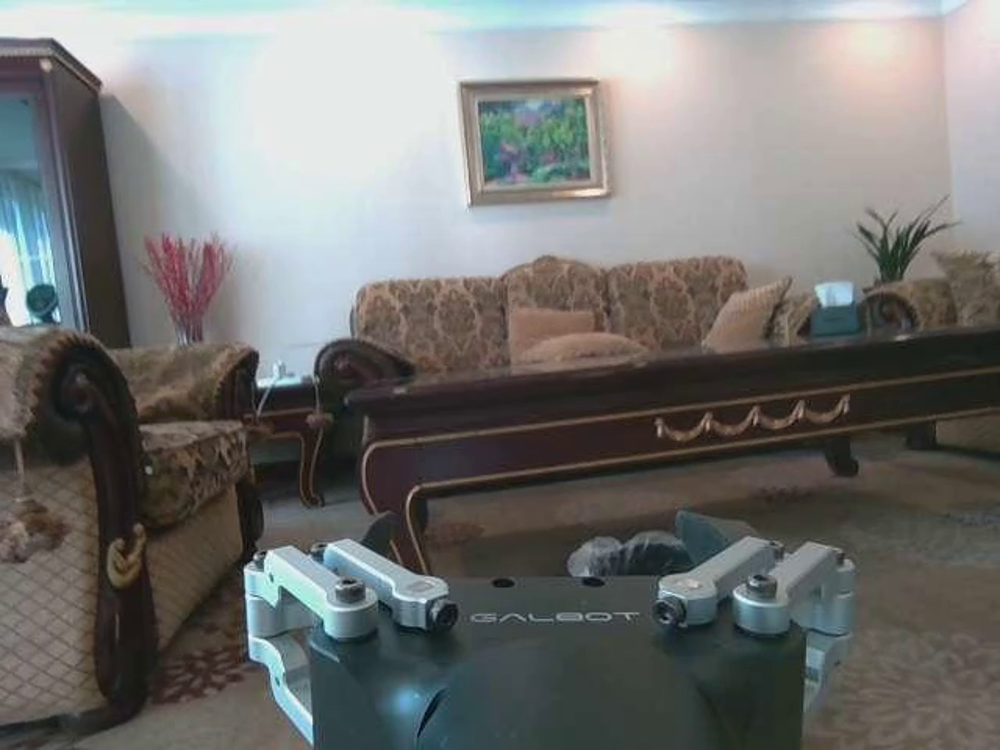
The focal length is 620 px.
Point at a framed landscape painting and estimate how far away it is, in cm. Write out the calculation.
Pixel: (536, 147)
Edge pixels: (464, 143), (603, 135)
Size in pixels = sqrt((603 - 464)**2 + (143 - 135)**2) = 139 px
Real size ~ 77.9 cm
Distance from the camera = focal length * real size / size in pixels = 620 * 77.9 / 139 = 347.5 cm
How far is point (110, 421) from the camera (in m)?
1.041
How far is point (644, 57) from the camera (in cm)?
347.1
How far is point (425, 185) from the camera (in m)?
3.316
